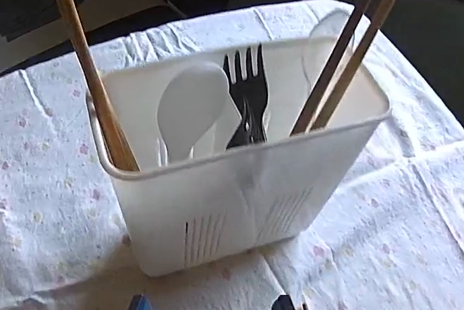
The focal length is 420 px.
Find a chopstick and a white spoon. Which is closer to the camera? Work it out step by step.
Chopstick: at (117, 143), depth ~ 18.6 cm
White spoon: at (192, 104), depth ~ 21.4 cm
Compare the depths: 18.6 < 21.4
Closer to the camera: chopstick
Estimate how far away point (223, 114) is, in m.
0.228
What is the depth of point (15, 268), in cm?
29.8
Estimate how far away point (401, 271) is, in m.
0.321
